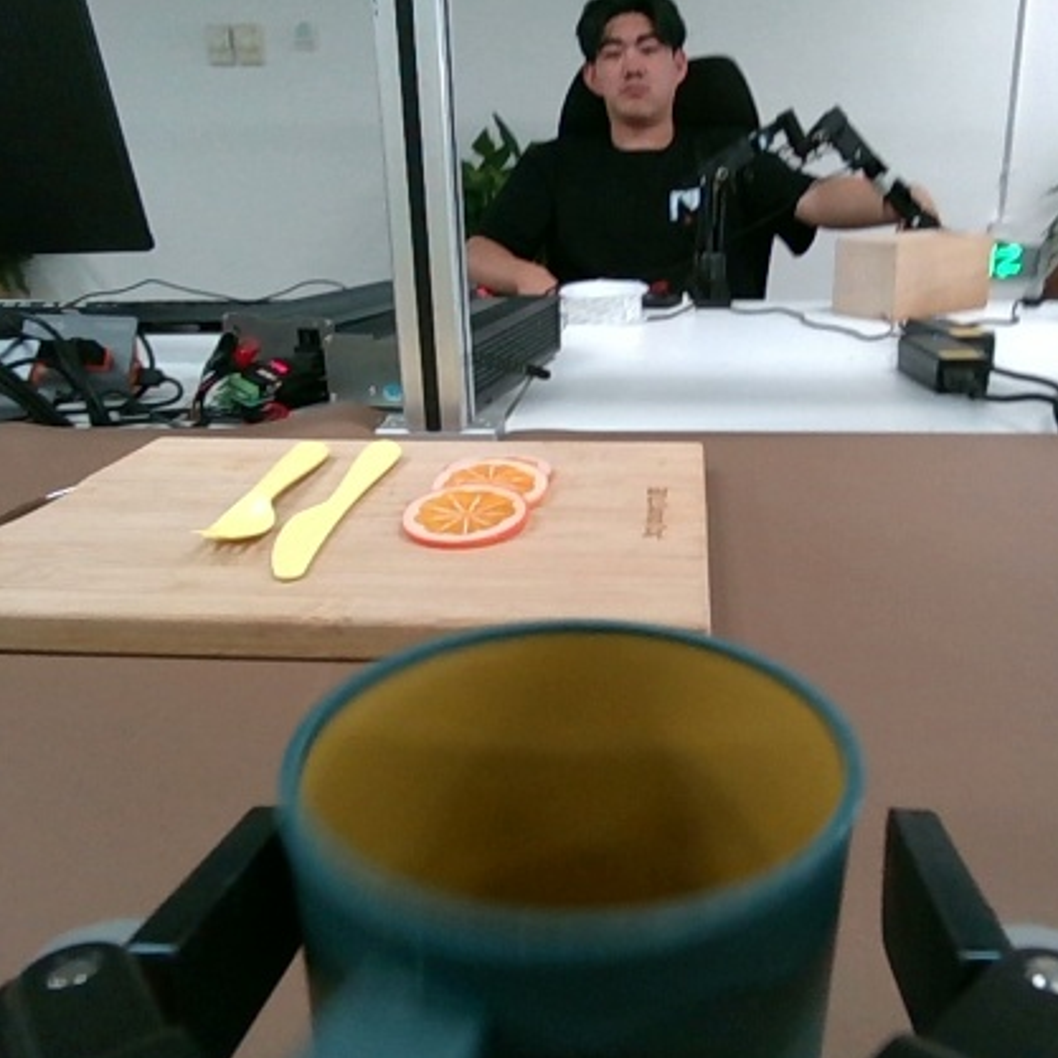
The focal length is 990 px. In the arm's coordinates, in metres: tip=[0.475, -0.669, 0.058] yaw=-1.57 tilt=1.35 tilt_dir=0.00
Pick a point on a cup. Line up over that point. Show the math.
Cup: at (572, 851)
Spot straight below the gripper: (594, 915)
Error right in the image ≈ -0.004 m
Error up in the image ≈ 0.007 m
Image right, in the arm's axes = (cos(yaw), sin(yaw)) = (cos(-1.57), sin(-1.57)) = (0.001, -1.000)
Image up, in the arm's axes = (-sin(yaw), cos(yaw)) = (1.000, 0.001)
Move = error right × image right + error up × image up = -0.004 × (0.001, -1.000) + 0.007 × (1.000, 0.001) = (0.007, 0.004) m
Target = tip + move = (0.475, -0.669) + (0.007, 0.004) = (0.482, -0.665) m
Distance to move = √(0.007² + 0.004²) = 0.008 m
Lined up before the move (within 0.02 m)? 0.008 < 0.02, so yes
